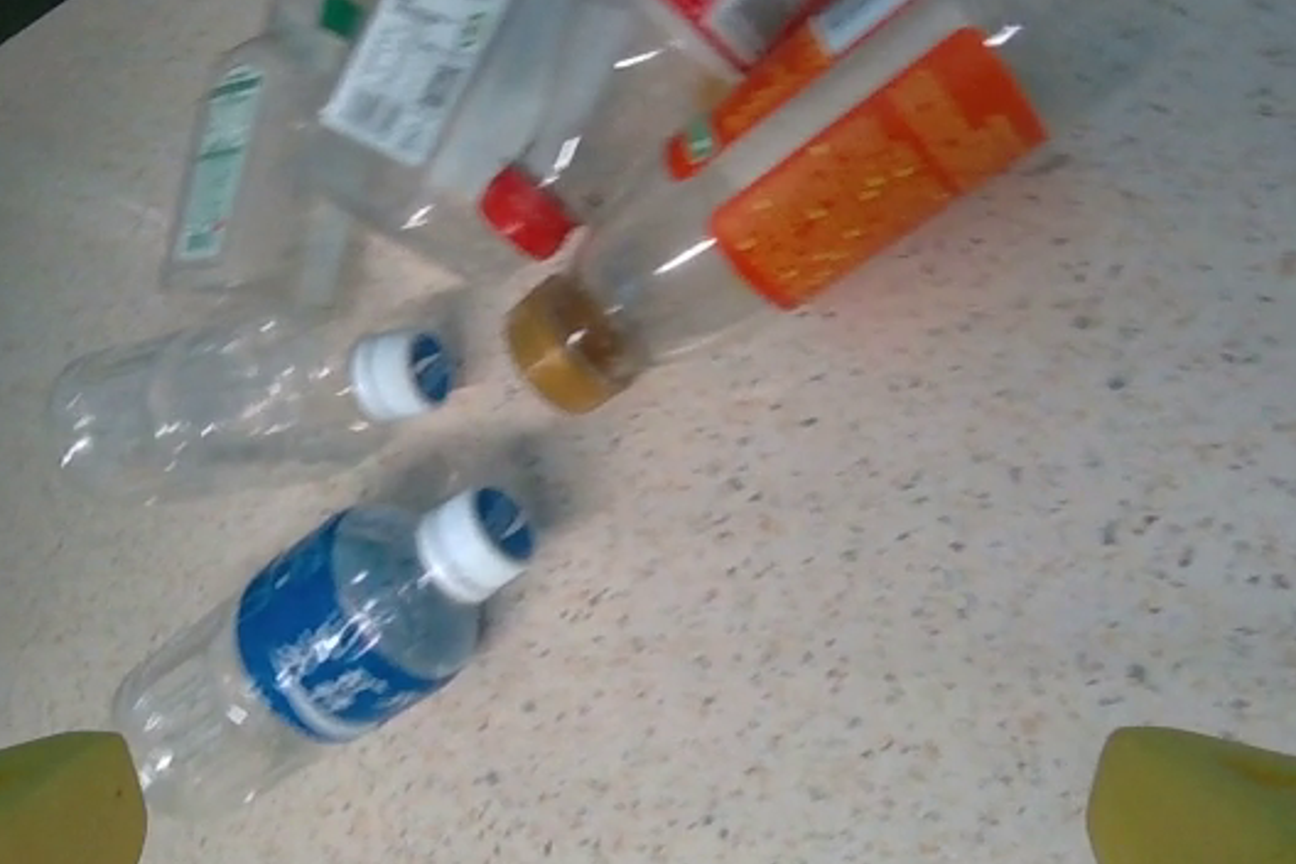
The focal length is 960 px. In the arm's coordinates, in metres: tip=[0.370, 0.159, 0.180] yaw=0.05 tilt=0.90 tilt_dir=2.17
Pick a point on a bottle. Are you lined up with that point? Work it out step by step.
Bottle: pixel (357, 622)
Going straight down, the gripper lands at: (998, 724)
Offset right in the image ≈ -0.158 m
Offset up in the image ≈ 0.027 m
Image right, in the arm's axes = (cos(yaw), sin(yaw)) = (cos(0.05), sin(0.05)) = (0.999, 0.050)
Image up, in the arm's axes = (-sin(yaw), cos(yaw)) = (-0.050, 0.999)
Move = offset right · image right + offset up · image up = -0.158 · (0.999, 0.050) + 0.027 · (-0.050, 0.999) = (-0.159, 0.019) m
New position = tip + move = (0.370, 0.159) + (-0.159, 0.019) = (0.211, 0.178) m
Distance to move = √((-0.159)² + 0.019²) = 0.160 m
Lined up (within 0.02 m)? 0.160 ≥ 0.02, so no
